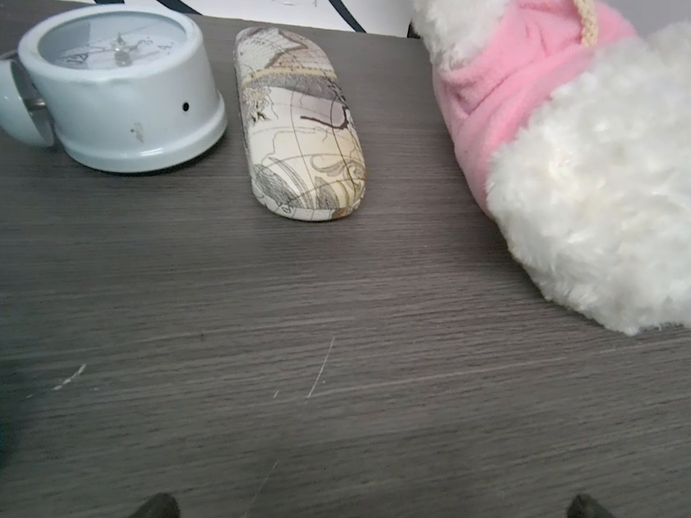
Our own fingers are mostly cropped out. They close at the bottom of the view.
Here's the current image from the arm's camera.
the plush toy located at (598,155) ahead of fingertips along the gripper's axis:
85 mm
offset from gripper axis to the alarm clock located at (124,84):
119 mm left; 89 mm up
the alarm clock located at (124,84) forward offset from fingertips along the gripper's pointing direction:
131 mm
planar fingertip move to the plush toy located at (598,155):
77 mm right; 67 mm up
